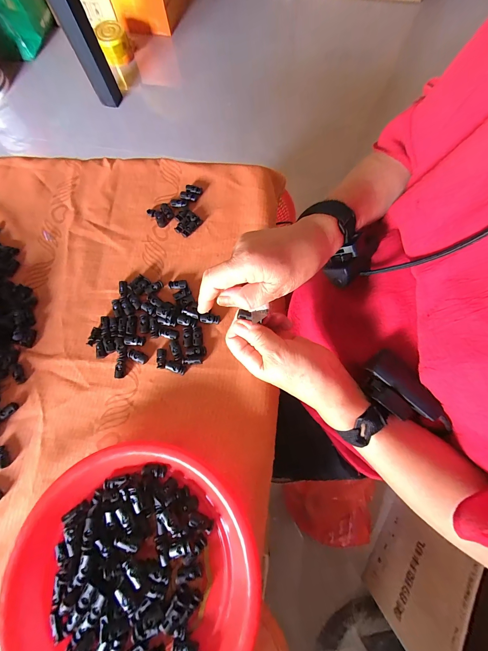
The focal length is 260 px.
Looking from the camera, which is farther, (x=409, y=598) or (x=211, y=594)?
(x=409, y=598)

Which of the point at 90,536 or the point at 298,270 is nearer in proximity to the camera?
the point at 298,270

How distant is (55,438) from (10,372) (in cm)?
11.3

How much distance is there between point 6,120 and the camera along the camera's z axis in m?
1.21

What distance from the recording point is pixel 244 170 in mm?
444

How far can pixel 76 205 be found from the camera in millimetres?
438

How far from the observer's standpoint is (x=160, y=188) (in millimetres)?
446

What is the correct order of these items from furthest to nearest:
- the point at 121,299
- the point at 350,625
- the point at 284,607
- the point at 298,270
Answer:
1. the point at 284,607
2. the point at 350,625
3. the point at 121,299
4. the point at 298,270

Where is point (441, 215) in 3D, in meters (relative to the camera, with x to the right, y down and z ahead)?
(0.170, -0.095, 0.223)

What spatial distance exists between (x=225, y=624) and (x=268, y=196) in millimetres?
541

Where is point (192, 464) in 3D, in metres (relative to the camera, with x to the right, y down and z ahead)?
(-0.058, 0.156, 0.307)

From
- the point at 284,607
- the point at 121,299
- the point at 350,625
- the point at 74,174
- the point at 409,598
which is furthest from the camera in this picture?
the point at 284,607

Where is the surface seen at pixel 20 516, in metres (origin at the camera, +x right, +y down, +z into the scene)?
(-0.269, 0.229, 0.330)

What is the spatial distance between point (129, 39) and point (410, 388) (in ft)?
6.00

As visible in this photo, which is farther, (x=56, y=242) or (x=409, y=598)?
(x=409, y=598)

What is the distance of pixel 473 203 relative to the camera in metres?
0.20

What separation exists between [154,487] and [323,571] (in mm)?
970

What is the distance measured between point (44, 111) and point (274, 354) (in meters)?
1.78

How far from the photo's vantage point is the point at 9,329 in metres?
0.37

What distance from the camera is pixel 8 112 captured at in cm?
118.3

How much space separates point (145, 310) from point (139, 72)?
5.283ft

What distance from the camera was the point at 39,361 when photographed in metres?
0.38

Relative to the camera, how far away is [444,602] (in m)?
0.51
